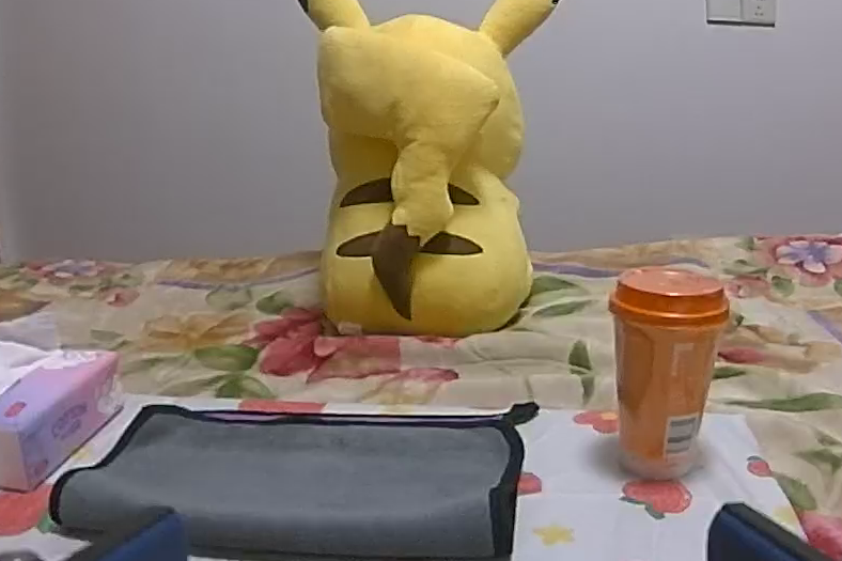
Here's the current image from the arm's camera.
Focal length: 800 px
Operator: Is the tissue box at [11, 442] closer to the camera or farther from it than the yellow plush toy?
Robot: closer
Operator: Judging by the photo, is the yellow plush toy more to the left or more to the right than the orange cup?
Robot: left
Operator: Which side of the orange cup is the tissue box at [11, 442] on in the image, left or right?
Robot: left
